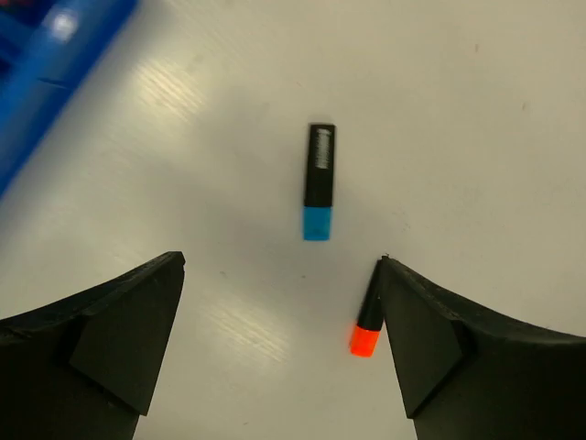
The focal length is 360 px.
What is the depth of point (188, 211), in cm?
31.2
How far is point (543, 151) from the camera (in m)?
0.372
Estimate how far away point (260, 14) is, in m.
0.284
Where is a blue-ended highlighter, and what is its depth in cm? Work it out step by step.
Pixel: (318, 202)
Endpoints: (316, 240), (323, 123)
Span in pixels = √((323 - 316)² + (240 - 123)²) = 117 px
Real span ≈ 10.2 cm
Distance = focal length · real span / span in pixels = 360 · 10.2 / 117 = 31.4 cm
